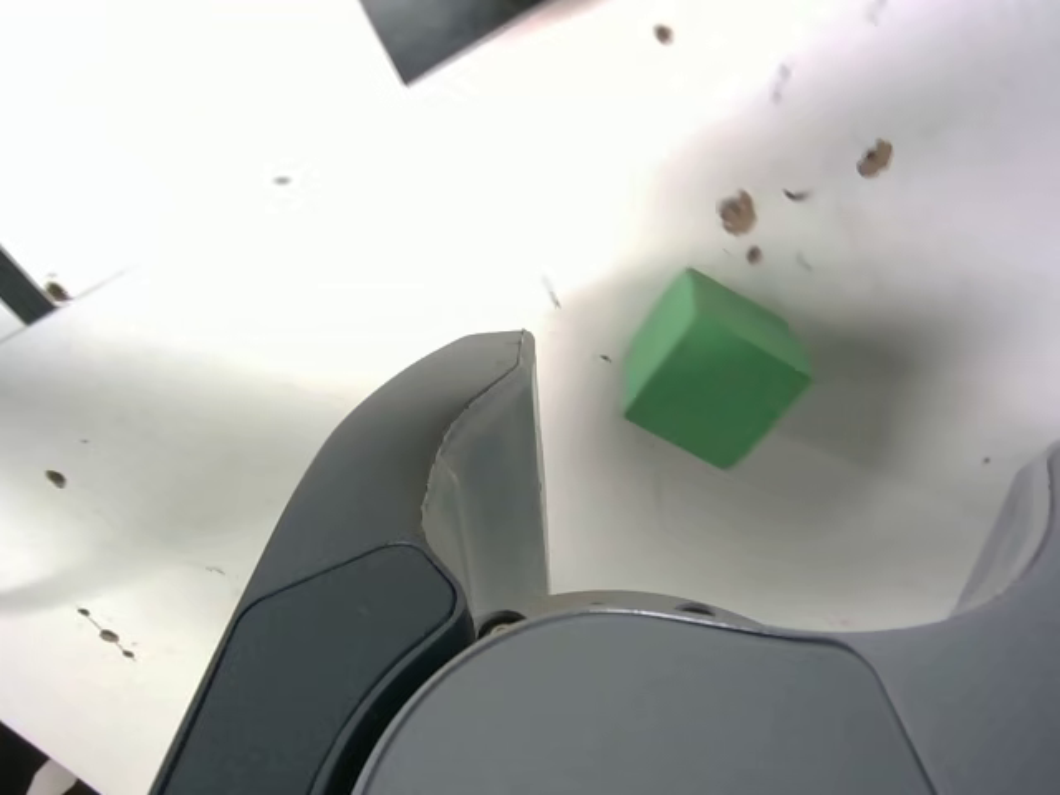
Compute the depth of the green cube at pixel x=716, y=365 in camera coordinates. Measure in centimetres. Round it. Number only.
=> 18
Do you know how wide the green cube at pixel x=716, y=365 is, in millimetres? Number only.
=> 54
